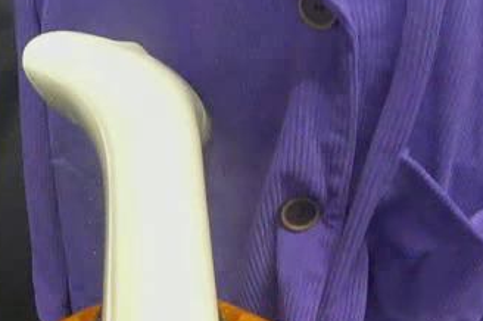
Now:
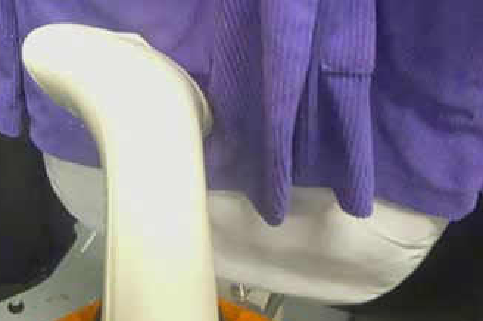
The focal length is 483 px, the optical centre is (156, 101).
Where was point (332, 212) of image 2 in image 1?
out of view
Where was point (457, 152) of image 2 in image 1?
out of view
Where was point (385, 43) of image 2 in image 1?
[373, 289]
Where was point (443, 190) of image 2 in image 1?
out of view
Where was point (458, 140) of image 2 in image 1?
out of view
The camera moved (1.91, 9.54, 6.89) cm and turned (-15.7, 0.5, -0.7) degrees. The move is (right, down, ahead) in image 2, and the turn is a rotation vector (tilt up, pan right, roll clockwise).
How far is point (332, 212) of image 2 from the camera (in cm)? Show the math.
Match in image 1: out of view, so can't triangulate
Depth by eye: about 31.9 cm
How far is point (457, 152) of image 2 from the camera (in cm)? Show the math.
Match in image 1: out of view, so can't triangulate
Depth by eye: about 25.3 cm
